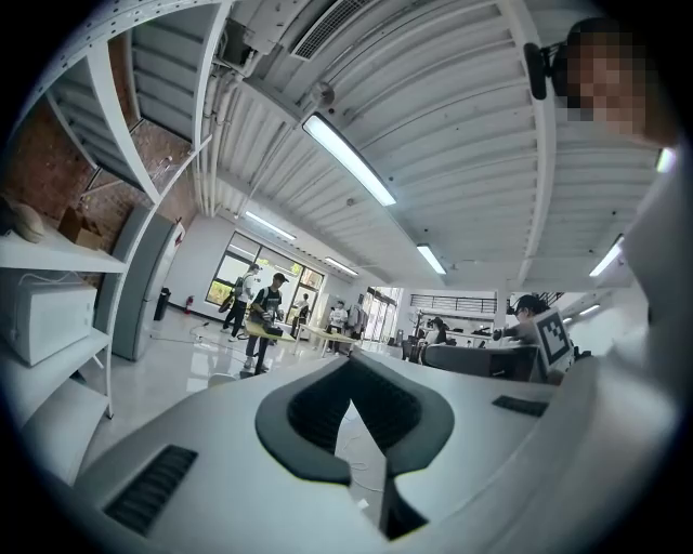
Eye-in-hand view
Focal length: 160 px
> How far is it from the spot at (223, 222) over to the ceiling light seen at (348, 160)? Answer in feet.
Roughly 13.4 feet.
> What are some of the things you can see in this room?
I can see white shelves, a grey cabinet-like unit, ironing-board-like tables, several people, windows, a fire extinguisher and ceiling lights.
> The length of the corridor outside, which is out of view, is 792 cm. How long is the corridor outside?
The corridor outside is 792 cm long.
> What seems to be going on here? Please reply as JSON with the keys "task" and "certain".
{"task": "several people standing and working around tables in a large room; the gripper itself is not holding anything", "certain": false}
> camera to the spot at (208, 215) distance pls
Answer in feet.
Roughly 10.7 feet.
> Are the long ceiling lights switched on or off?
The long ceiling lights are switched on.
